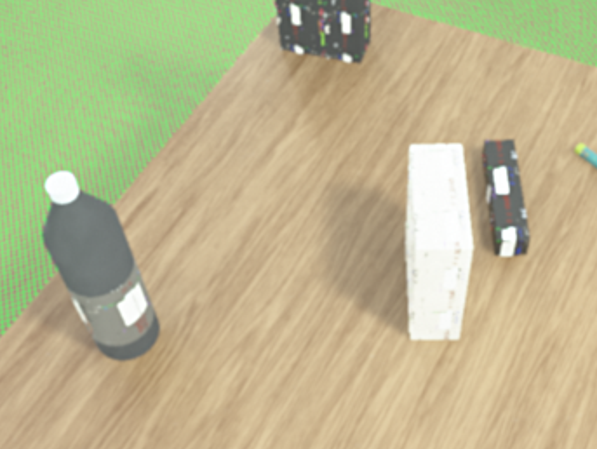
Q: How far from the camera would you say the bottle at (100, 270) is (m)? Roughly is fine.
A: Approximately 1.0m
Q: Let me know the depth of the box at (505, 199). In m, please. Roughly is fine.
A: Approximately 1.2m
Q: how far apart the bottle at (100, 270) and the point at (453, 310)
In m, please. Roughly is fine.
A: Approximately 0.4m
